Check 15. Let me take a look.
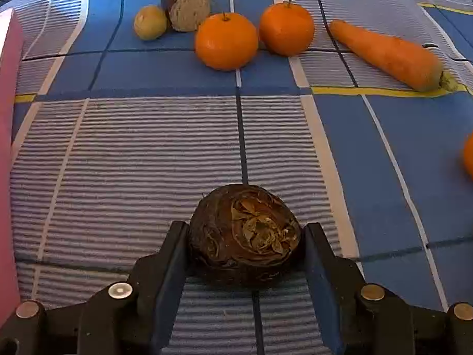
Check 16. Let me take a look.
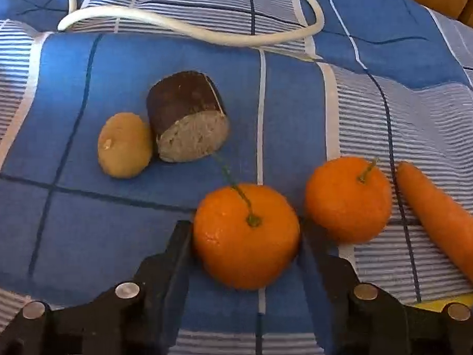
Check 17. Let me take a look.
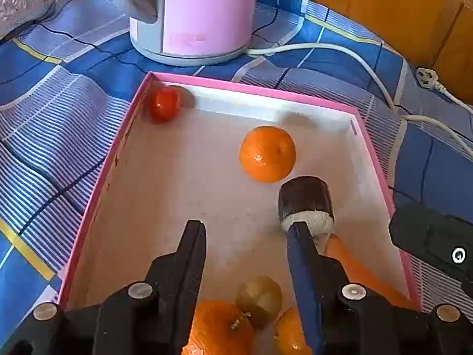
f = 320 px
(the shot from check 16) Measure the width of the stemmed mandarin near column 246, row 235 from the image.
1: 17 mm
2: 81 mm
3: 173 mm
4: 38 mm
4: 38 mm
